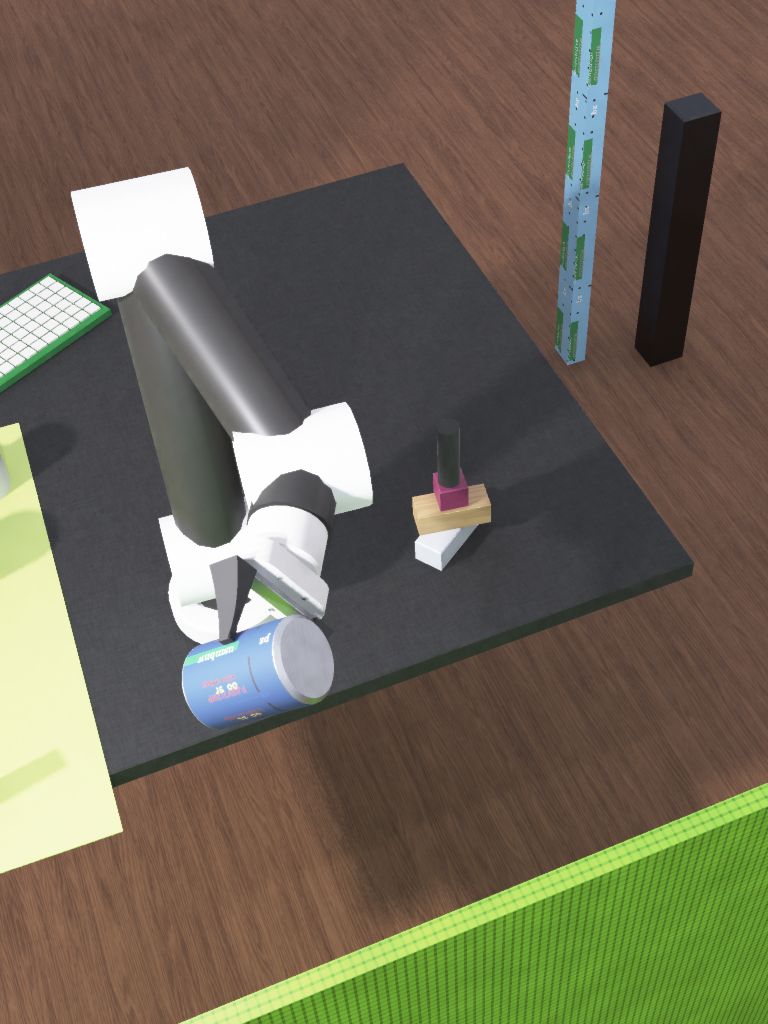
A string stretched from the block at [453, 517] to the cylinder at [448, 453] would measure 0.10 metres.
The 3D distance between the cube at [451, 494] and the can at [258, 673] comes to 0.49 metres.
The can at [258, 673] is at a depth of 1.05 metres.
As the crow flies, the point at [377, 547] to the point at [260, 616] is 0.18 metres.
